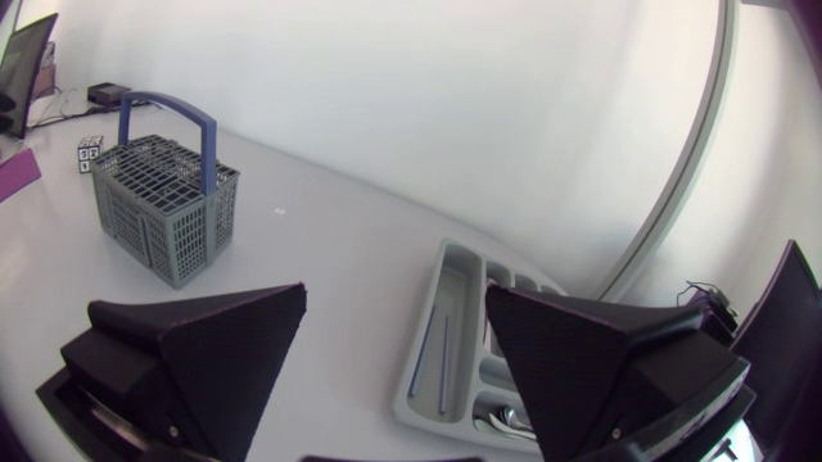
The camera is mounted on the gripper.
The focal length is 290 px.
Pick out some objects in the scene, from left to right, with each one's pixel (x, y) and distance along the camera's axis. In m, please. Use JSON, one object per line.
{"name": "gray cutlery tray", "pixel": [480, 383], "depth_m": 0.303}
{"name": "metal spoon", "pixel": [509, 416], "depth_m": 0.292}

